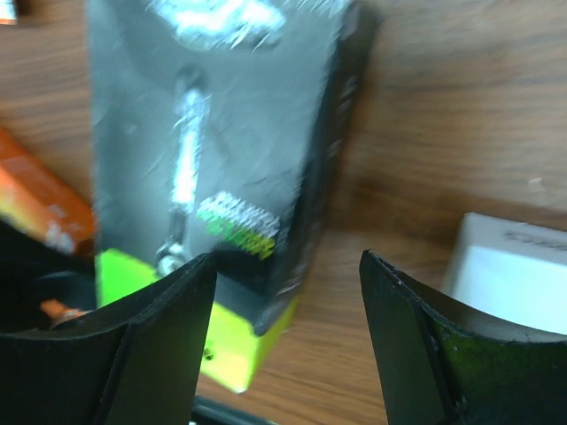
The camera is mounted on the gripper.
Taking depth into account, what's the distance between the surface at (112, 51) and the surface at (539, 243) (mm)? It's about 175 millimeters.
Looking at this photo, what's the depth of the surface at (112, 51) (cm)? The surface at (112, 51) sits about 13.0 centimeters away.
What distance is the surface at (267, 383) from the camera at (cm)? It's about 25.1 centimeters away.
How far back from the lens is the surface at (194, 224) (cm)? About 14.5 centimeters from the camera.
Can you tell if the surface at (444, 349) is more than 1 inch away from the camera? yes
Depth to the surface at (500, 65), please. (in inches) About 5.1 inches from the camera.
